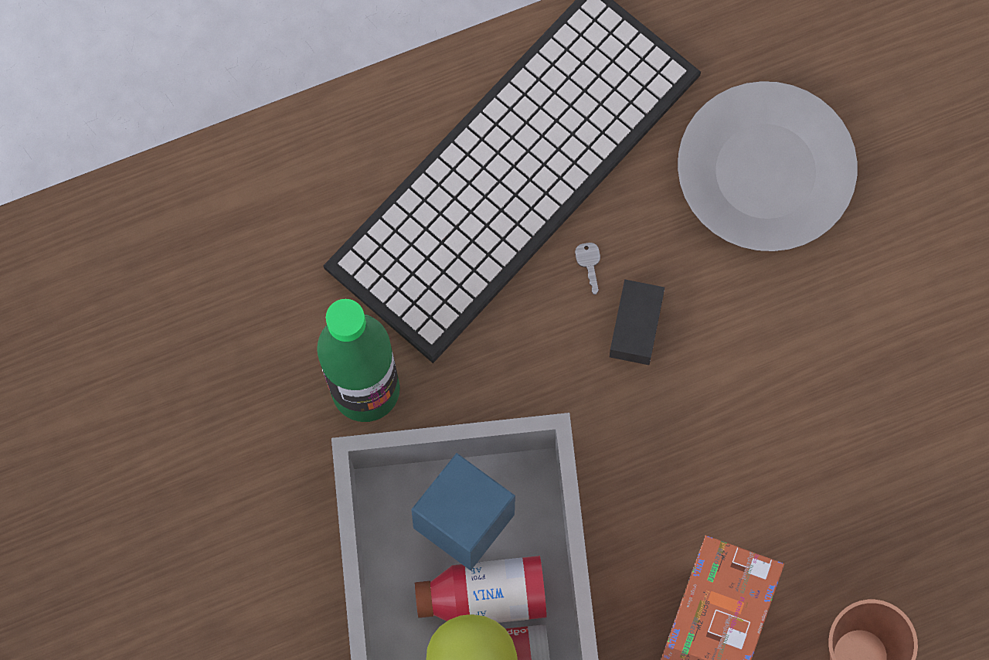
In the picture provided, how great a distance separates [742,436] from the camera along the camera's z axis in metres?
2.059

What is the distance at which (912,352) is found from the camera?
207.6cm

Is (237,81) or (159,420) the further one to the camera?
(237,81)

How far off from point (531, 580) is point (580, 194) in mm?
355

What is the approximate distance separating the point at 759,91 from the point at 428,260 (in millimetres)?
333

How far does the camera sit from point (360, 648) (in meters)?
1.941

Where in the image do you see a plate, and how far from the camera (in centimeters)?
(767, 166), 212.0 centimeters

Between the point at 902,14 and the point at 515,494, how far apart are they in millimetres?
565

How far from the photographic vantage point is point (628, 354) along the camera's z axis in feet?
6.748

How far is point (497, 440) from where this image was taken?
6.574 ft

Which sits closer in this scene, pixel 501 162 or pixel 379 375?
pixel 379 375

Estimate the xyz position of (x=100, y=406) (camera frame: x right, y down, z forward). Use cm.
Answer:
(-34.4, 6.7, 207.6)

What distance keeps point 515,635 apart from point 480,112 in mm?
474

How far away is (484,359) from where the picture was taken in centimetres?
208.1

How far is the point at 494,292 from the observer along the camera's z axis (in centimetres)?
208.4

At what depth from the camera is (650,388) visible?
207.2cm

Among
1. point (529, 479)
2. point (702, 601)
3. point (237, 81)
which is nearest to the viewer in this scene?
point (702, 601)

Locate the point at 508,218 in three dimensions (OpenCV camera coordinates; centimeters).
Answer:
(1.2, -9.8, 209.7)
